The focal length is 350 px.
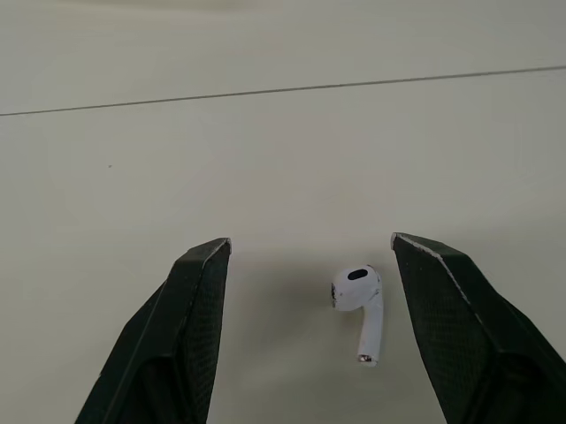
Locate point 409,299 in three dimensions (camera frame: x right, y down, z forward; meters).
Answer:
(0.035, 0.025, 0.097)

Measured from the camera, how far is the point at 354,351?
11.1 centimetres

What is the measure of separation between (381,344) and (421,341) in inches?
1.23

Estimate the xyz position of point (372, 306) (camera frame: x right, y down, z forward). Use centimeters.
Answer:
(3.0, 3.2, 11.6)

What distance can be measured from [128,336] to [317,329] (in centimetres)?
6.6

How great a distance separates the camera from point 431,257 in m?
0.080

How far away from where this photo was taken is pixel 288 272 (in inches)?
4.83

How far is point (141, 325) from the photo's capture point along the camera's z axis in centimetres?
6.4

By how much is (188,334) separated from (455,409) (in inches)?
2.16

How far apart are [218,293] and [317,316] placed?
4.4 cm

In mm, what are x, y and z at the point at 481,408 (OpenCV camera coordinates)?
(36, 36, 61)

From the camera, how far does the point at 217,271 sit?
0.086m

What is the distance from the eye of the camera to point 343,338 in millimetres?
113

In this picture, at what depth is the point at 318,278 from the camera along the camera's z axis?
123 millimetres

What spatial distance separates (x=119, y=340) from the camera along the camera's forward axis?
63mm

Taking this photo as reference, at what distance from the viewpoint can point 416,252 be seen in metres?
0.090
